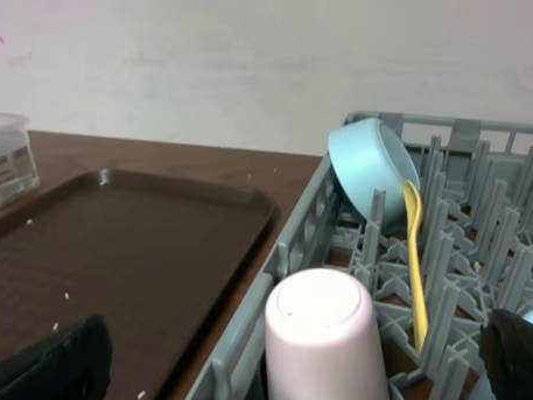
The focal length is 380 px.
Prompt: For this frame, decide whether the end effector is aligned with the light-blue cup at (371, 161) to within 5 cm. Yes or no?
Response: no

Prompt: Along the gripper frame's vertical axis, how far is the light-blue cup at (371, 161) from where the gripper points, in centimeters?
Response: The gripper should go 3.7 cm down.

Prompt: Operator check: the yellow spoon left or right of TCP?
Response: Easy: right.

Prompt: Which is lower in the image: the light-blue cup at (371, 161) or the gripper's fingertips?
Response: The gripper's fingertips are lower in the image.

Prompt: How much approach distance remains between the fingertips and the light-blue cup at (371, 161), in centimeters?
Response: 26.7 cm or so.

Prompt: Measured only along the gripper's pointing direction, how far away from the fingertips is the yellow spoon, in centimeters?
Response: About 24.6 cm.

